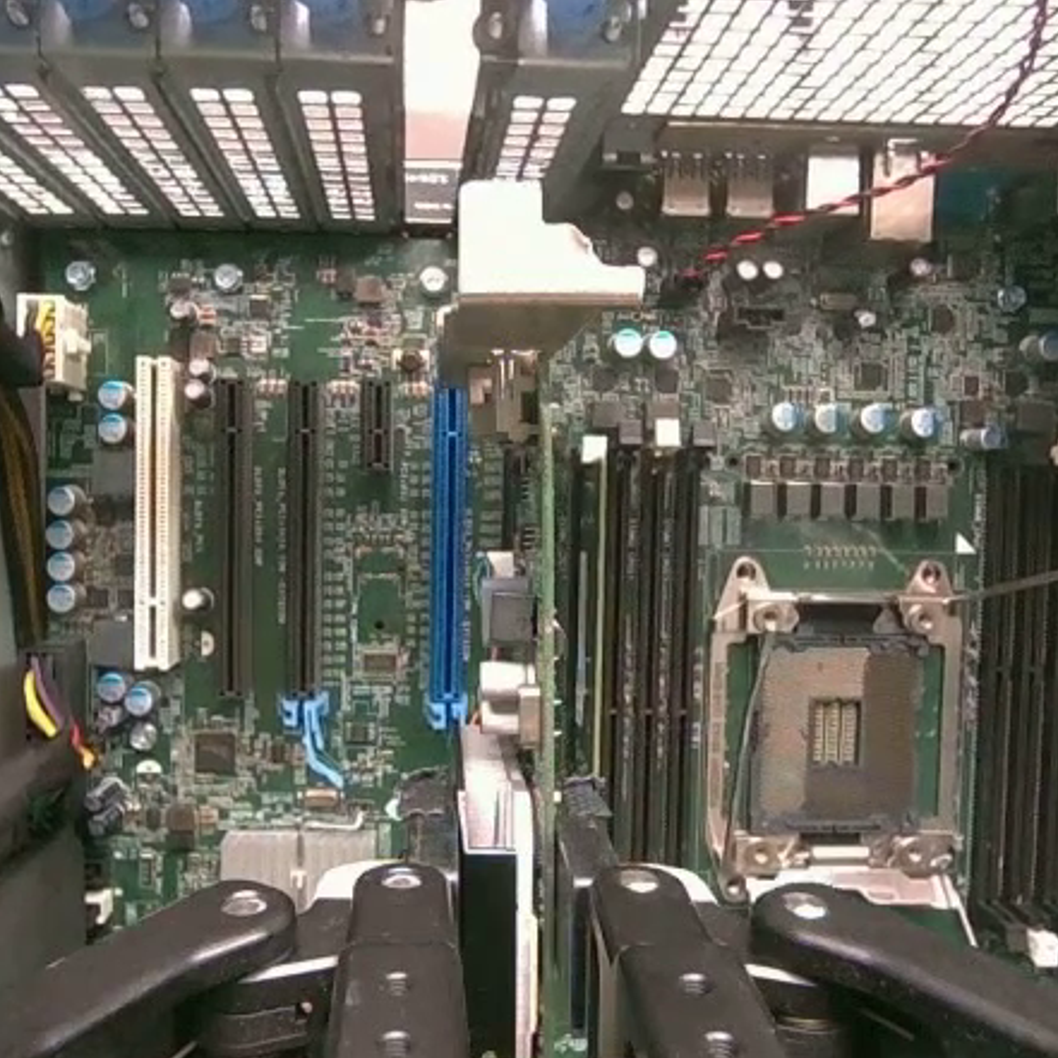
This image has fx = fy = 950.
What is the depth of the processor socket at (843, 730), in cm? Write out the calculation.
Physical size ~ 7.7 cm
Endpoints: (709, 728), (961, 732)
Size in pixels = sqrt((961 - 709)**2 + (732 - 728)**2) = 252 px
Depth = focal length * physical size / size in pixels = 950 * 7.7 / 252 = 29.0 cm
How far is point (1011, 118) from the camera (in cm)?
23.3
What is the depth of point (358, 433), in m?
0.27
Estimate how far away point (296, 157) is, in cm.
21.0
